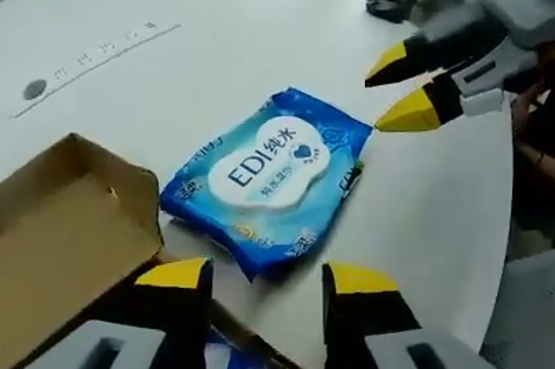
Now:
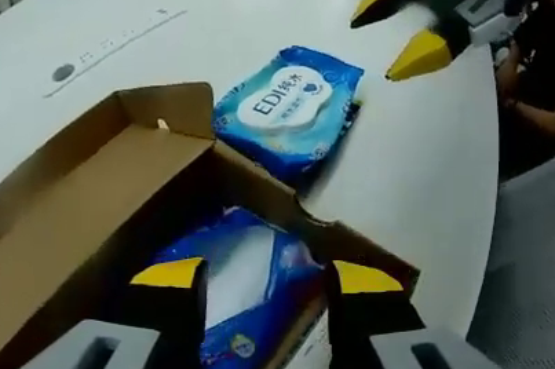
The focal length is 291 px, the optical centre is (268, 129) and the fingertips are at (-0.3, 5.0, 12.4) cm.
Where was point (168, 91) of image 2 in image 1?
[116, 165]
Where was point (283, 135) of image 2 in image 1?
[260, 217]
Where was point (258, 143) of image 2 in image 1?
[227, 230]
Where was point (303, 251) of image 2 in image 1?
out of view
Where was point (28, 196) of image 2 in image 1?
out of view
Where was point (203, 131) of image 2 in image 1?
[149, 224]
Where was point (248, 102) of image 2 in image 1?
[223, 166]
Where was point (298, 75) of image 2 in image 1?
[290, 130]
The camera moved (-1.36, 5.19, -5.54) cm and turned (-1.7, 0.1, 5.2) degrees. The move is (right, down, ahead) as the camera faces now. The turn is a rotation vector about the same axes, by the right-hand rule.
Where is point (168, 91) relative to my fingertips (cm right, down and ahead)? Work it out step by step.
In image 1: (116, 165)
Lens distortion: large, but it mostly cancels out here
Corrected for the turn = (116, 165) rotated by (1.7, -0.1, -5.2) degrees = (119, 170)
Parallax in y = 170 - 91 = 79 px
Pixels from centre = 170 - 129 = 41 px
Depth = (focal length * move down - pixels from centre * move ahead) / parallax = (291 * 5.19 - 41 * (-5.54)) / 79 = (1510.29 - (-227.14)) / 79 = 1737.43 / 79 = 22.0 cm
Right of the camera ~ -7.9 cm
Down from the camera ~ -3.0 cm
Offset = (right, down, depth) - fingertips = (-7.9, -3.0, 22.0) - (-0.3, 5.0, 12.4) = (-7.6, -8.0, 9.6) cm
Between the fingers? no
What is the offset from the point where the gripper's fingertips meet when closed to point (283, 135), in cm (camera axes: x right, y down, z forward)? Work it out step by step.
In image 1: (260, 217)
Lens distortion: small
Corrected for the turn = (260, 217) rotated by (1.7, -0.1, -5.2) degrees = (267, 208)
Parallax in y = 208 - 135 = 73 px
Pixels from centre = 208 - 129 = 79 px
Depth = (focal length * move down - pixels from centre * move ahead) / parallax = (291 * 5.19 - 79 * (-5.54)) / 73 = (1510.29 - (-437.66)) / 73 = 1947.95 / 73 = 26.7 cm
Right of the camera = (x - centre x) * depth / focal length = (283 - 268) * 26.7 / 291 = 1.4 cm
Down from the camera = (y - centre y) * depth / focal length = (135 - 129) * 26.7 / 291 = 0.6 cm
Offset = (right, down, depth) - fingertips = (1.4, 0.6, 26.7) - (-0.3, 5.0, 12.4) = (1.7, -4.4, 14.3) cm
Between the fingers? no
